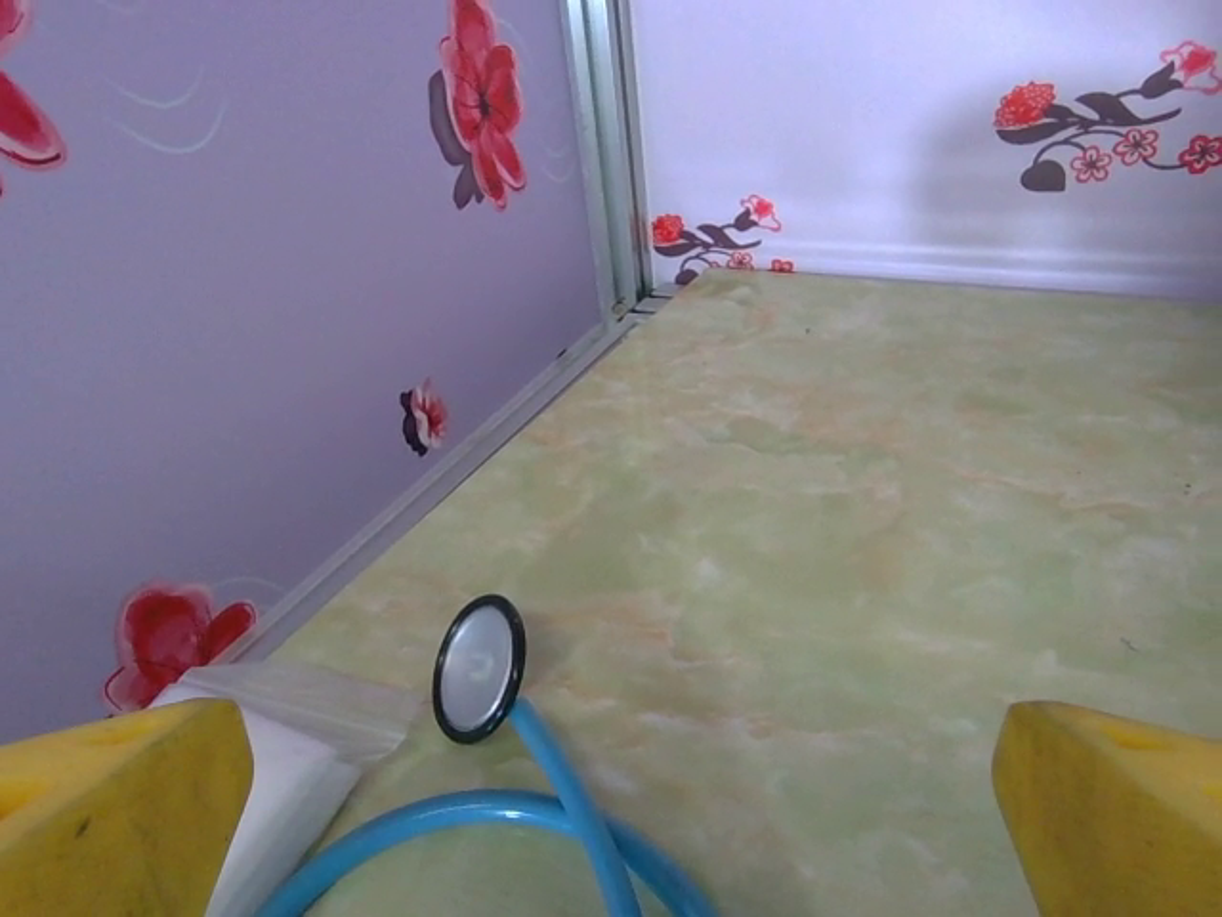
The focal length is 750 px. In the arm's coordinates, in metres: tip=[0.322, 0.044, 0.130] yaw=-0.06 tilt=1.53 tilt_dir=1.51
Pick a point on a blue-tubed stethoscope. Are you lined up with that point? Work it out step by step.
Blue-tubed stethoscope: at (478, 669)
Where the gripper would land if it went straight down: below the image
Offset right in the image ≈ -0.054 m
Offset up in the image ≈ 0.100 m
Image right, in the arm's axes = (cos(yaw), sin(yaw)) = (cos(-0.06), sin(-0.06)) = (0.998, -0.060)
Image up, in the arm's axes = (-sin(yaw), cos(yaw)) = (0.060, 0.998)
Move = offset right * image right + offset up * image up = -0.054 * (0.998, -0.060) + 0.100 * (0.060, 0.998) = (-0.048, 0.103) m
Target = tip + move = (0.322, 0.044) + (-0.048, 0.103) = (0.274, 0.147) m
Length of the move = sqrt((-0.048)^2 + 0.103^2) = 0.114 m
Lined up (within 0.02 m)? 0.114 >= 0.02, so no
